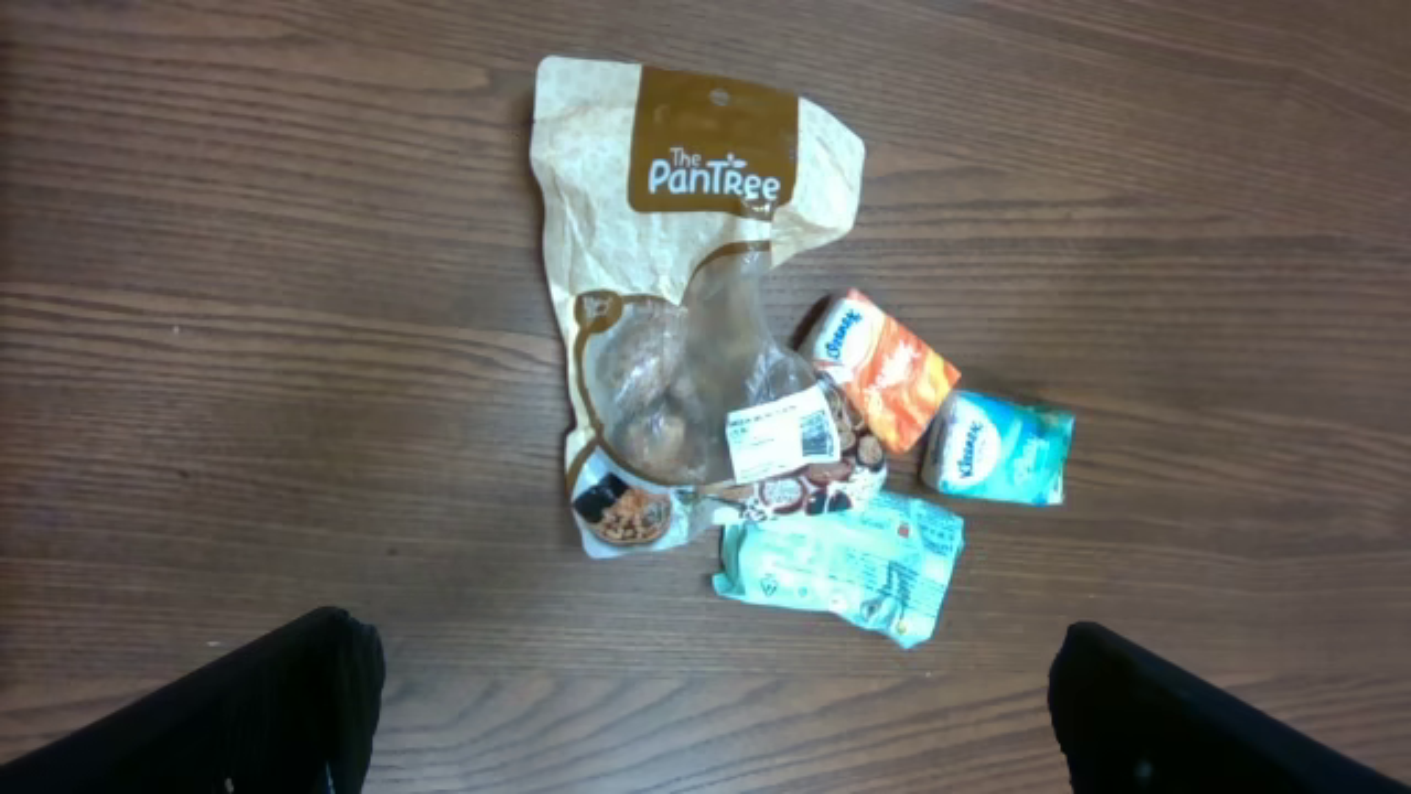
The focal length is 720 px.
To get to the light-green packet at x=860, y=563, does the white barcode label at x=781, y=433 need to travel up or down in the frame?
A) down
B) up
A

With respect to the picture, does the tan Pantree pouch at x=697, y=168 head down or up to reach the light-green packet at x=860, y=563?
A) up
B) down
B

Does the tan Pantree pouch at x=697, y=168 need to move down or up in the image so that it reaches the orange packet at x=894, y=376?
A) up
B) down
B

